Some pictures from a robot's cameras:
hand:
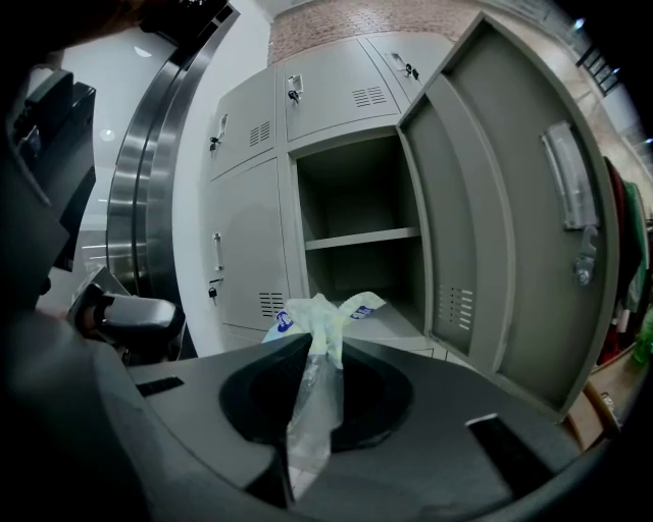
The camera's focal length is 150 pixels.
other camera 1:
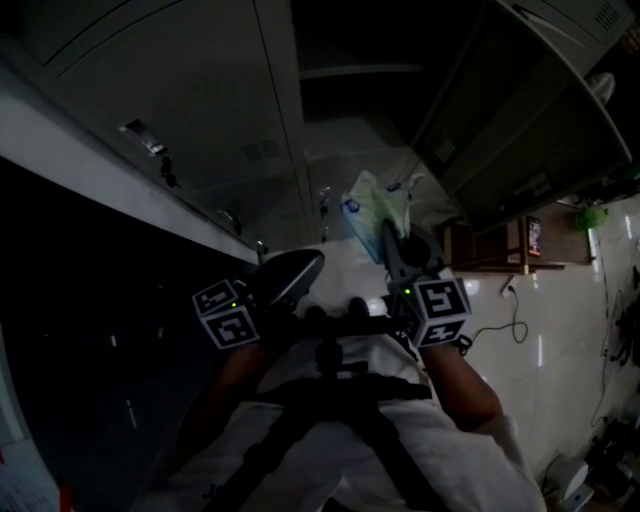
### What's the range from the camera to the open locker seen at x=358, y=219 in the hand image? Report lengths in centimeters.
66

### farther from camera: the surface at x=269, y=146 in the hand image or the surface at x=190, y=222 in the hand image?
surface at x=190, y=222 in the hand image

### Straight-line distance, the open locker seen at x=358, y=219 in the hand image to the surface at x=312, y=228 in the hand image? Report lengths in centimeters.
26

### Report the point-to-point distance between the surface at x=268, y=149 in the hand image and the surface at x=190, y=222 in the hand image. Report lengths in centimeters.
34

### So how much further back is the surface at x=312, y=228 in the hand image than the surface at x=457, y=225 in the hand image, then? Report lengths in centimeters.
33

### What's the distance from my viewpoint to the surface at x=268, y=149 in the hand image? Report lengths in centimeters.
33

